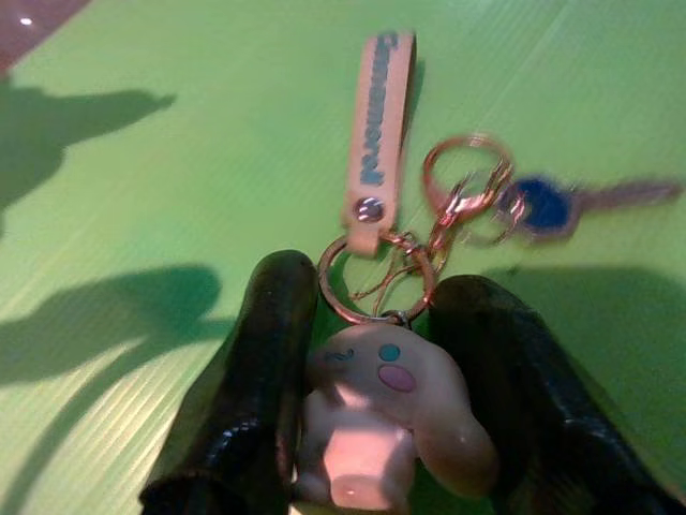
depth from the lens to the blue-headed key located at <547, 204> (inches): 4
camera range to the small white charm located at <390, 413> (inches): 3
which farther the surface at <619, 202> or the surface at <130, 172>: surface at <130, 172>
